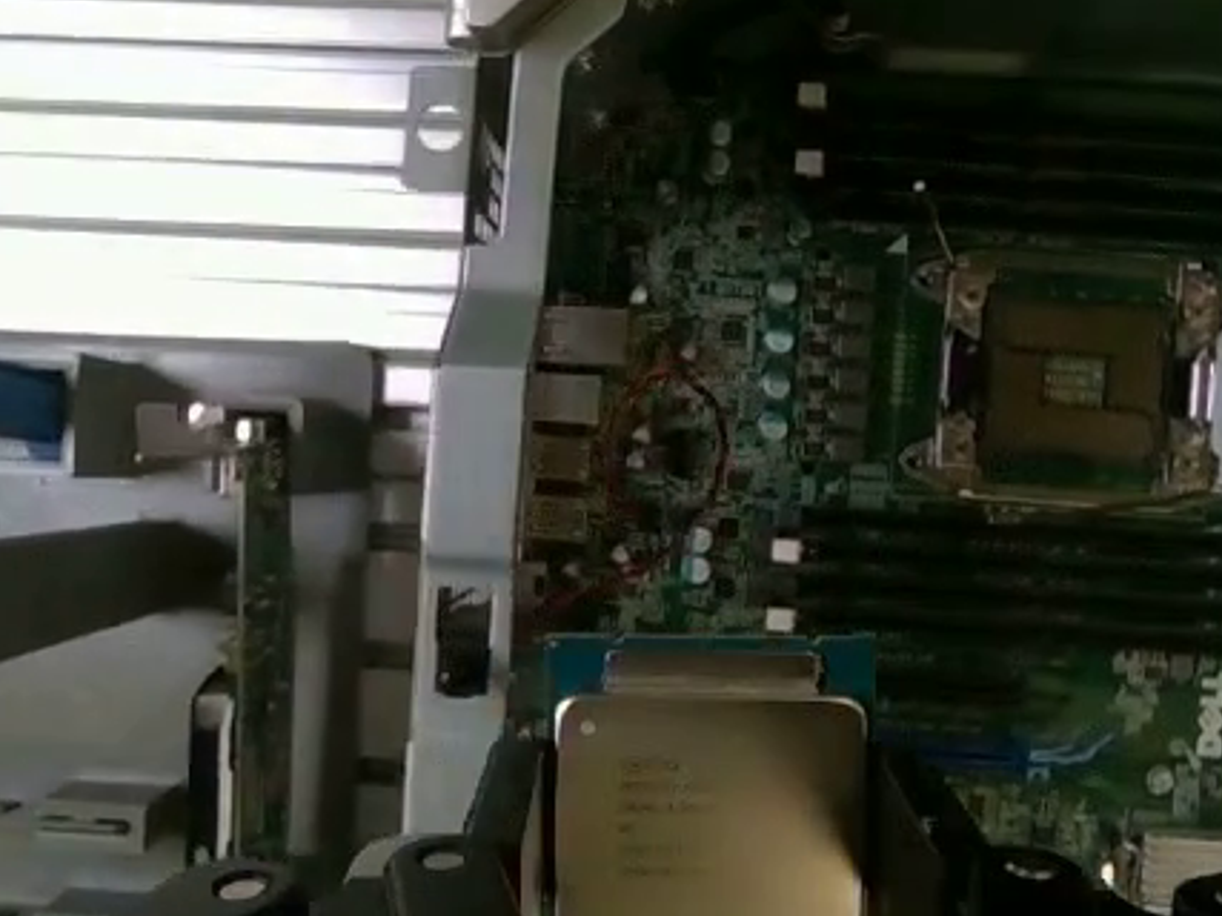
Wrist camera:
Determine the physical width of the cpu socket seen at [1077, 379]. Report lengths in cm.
approximately 8.1 centimetres
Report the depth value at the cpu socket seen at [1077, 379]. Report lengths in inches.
approximately 13.6 inches
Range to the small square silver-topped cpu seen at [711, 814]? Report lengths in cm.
approximately 13.7 centimetres
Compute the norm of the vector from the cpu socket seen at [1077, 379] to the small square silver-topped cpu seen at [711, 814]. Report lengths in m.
approximately 0.255 metres
